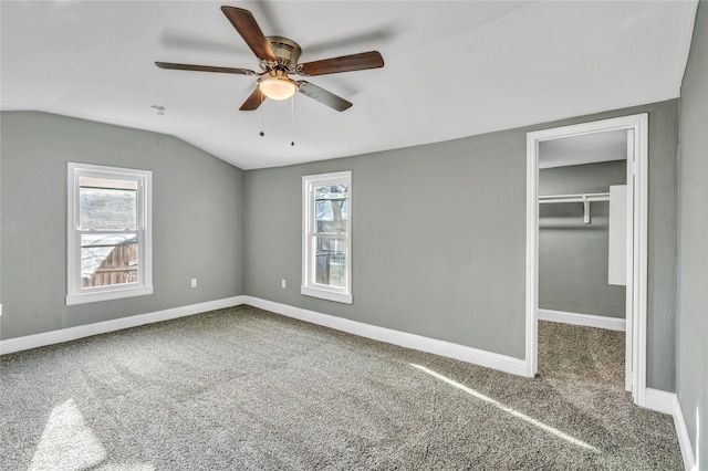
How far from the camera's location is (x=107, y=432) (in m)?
2.21

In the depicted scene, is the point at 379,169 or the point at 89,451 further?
the point at 379,169

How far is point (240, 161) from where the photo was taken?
5.26 metres

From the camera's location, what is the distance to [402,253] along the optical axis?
3861mm

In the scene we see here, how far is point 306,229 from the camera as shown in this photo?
4891 mm

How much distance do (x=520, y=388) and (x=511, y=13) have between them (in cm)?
261

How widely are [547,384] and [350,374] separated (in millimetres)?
1619

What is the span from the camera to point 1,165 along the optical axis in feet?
11.3

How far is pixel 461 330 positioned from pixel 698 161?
2218 mm

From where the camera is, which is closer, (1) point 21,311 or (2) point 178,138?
(1) point 21,311

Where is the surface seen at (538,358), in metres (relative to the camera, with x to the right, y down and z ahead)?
(1.78, 1.19, 3.44)

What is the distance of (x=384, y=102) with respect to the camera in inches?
117

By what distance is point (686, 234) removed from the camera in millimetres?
2068

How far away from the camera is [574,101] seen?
2.57m

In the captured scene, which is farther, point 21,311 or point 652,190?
point 21,311

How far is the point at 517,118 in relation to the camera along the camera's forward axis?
2938mm

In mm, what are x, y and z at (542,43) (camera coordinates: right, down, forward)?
(1085, -1104, 2047)

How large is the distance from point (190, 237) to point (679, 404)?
5.24 m

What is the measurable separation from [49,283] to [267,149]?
109 inches

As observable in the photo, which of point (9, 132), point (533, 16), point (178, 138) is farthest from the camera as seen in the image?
point (178, 138)

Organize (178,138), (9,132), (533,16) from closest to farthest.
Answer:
(533,16), (9,132), (178,138)

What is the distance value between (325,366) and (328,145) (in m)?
2.37

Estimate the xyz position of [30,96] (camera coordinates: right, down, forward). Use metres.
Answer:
(-2.82, -1.21, 3.11)
